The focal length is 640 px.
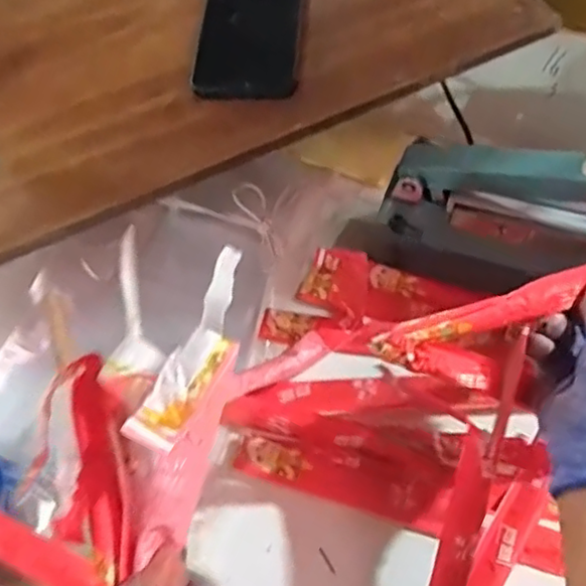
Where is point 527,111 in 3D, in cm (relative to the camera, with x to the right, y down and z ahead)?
(21.3, -16.5, 57.0)

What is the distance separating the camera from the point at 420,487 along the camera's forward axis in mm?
460

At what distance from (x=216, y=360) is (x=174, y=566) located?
111 millimetres

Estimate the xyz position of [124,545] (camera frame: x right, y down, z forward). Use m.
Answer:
(-0.090, 0.136, 0.352)

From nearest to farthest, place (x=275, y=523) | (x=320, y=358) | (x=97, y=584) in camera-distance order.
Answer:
(x=97, y=584) < (x=275, y=523) < (x=320, y=358)

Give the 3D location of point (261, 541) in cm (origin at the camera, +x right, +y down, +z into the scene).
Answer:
(-2.2, 17.9, 46.5)

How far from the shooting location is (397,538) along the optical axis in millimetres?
451

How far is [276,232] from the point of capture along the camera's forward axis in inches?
22.99

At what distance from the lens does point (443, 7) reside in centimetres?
50.4

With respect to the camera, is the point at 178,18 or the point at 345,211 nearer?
the point at 178,18

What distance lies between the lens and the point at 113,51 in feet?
1.675

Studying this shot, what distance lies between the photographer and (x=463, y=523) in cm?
37.8

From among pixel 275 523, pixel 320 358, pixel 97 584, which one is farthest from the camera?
pixel 320 358

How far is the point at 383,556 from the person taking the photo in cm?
44.9

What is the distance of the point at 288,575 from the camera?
452 mm

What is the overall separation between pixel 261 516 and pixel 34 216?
0.263 m

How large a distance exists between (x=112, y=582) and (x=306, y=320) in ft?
0.844

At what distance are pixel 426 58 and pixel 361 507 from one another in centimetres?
34.0

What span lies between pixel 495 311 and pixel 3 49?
421 mm

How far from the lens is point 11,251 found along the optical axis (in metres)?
0.425

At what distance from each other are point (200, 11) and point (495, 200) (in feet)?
0.908

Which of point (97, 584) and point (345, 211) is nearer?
point (97, 584)

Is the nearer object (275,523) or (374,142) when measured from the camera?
(275,523)
